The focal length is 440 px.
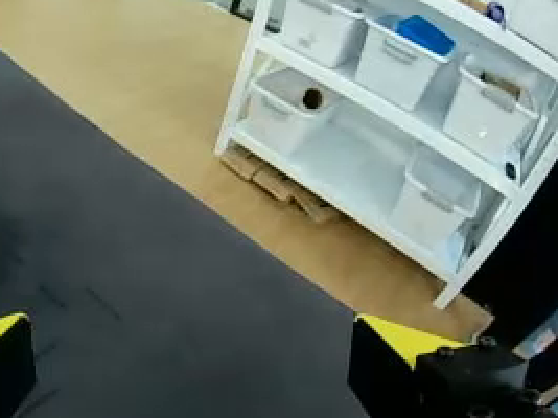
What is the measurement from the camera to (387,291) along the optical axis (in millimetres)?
1585

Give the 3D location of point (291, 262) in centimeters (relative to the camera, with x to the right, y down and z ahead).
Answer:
(4.6, 18.7, 154.6)

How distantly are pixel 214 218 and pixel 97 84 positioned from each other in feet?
5.897

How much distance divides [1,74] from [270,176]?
1288mm

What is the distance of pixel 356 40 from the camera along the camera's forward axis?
57.87 inches

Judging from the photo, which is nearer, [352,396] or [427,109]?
[352,396]

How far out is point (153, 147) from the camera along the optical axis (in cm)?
176.2

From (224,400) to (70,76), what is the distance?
6.780ft

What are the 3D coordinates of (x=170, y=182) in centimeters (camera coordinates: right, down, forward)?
(-13.1, -3.1, 52.3)

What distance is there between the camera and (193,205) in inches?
20.05

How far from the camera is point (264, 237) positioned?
159.4 centimetres

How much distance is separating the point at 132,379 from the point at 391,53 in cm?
128.3

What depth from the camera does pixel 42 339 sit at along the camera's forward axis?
32.1 centimetres

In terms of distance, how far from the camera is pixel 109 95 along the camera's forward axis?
194.9 centimetres

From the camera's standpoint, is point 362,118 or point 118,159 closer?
point 118,159

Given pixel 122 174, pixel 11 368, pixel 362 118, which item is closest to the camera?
pixel 11 368

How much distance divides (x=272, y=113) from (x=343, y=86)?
325 mm

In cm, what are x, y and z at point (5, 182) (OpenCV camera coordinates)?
(-30.5, -2.5, 42.8)

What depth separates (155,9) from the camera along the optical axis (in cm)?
297.6

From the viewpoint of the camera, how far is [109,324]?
1.178 feet

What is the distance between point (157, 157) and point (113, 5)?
5.952ft

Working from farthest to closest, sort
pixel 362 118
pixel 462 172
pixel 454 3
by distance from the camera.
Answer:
1. pixel 362 118
2. pixel 462 172
3. pixel 454 3
